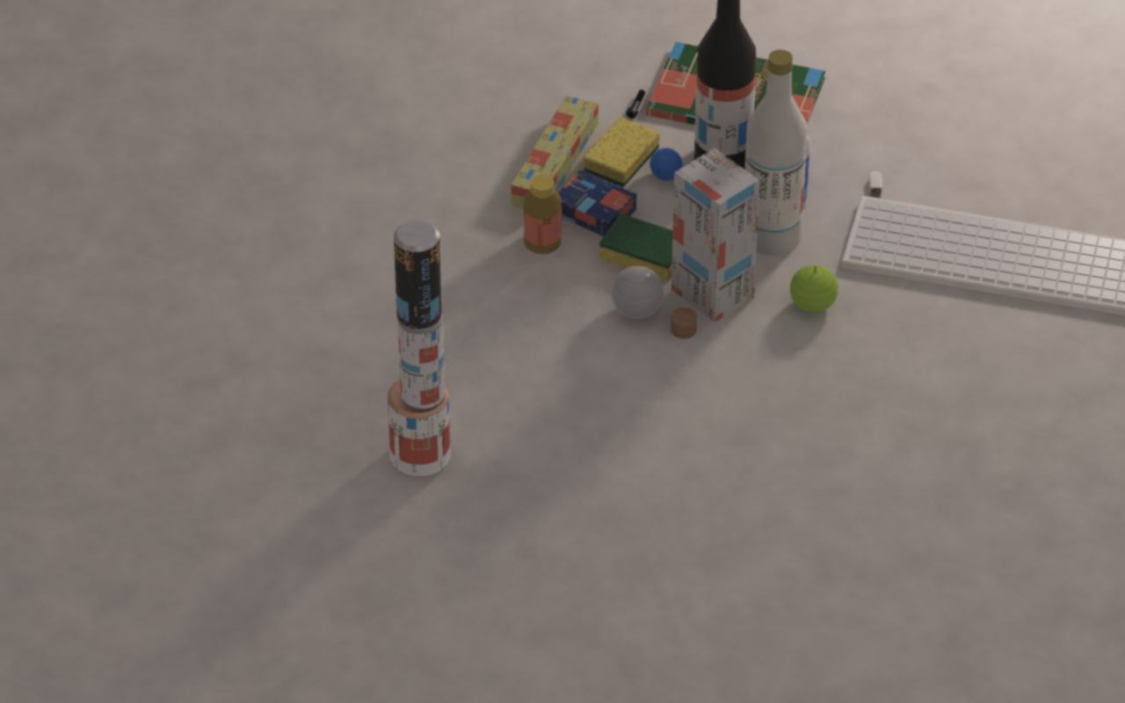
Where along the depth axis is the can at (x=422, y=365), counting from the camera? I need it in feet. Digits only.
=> 15.9
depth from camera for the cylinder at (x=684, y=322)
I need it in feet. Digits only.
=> 16.9
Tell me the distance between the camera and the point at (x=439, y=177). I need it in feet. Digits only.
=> 17.6
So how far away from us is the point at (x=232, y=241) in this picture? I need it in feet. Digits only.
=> 17.3
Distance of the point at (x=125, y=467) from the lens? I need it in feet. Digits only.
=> 16.4
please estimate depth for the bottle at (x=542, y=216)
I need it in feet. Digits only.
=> 17.1
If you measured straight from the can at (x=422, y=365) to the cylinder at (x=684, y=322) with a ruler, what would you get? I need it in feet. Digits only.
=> 1.4
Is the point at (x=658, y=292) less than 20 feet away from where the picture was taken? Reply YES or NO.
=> YES.
